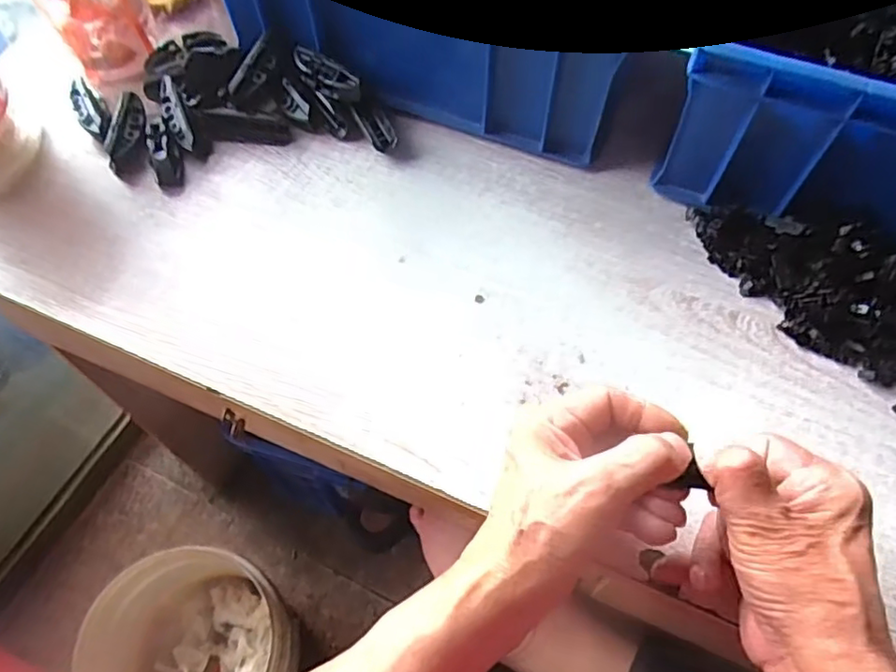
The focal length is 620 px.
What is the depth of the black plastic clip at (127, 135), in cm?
47.8
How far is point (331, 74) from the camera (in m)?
0.473
